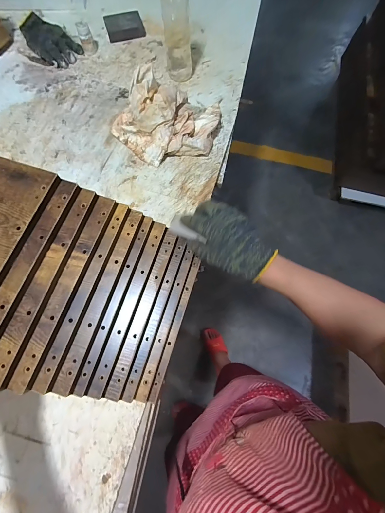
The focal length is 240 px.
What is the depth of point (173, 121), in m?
0.500
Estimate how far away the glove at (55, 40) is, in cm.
62.1
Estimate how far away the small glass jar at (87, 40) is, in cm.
60.0
